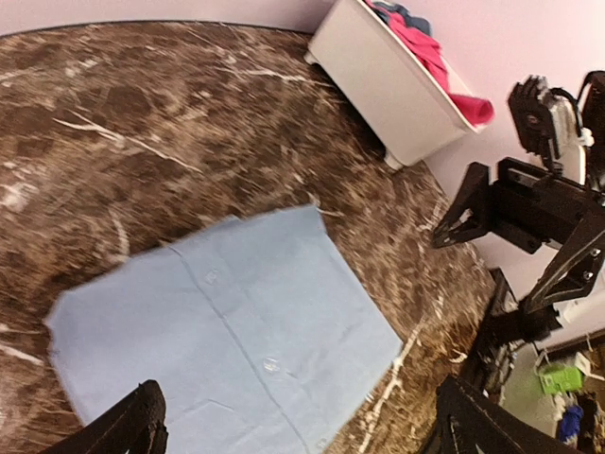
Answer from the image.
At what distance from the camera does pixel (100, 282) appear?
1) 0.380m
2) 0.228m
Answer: 2)
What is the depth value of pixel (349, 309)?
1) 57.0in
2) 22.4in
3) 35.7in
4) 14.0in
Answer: 4)
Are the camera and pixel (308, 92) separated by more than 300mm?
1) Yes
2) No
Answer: 1)
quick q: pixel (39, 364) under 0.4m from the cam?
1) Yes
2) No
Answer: 1)
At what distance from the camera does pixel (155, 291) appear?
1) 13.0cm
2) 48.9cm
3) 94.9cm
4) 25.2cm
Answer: 4)
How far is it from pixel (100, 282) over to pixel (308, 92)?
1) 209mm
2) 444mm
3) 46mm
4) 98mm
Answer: 2)
